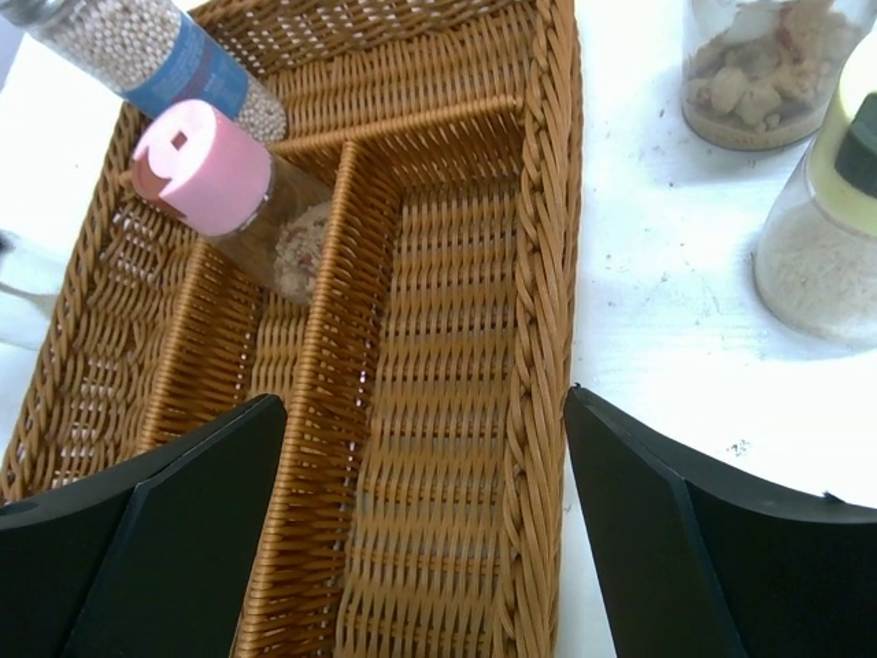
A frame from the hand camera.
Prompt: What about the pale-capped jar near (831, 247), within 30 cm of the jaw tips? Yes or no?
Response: Yes

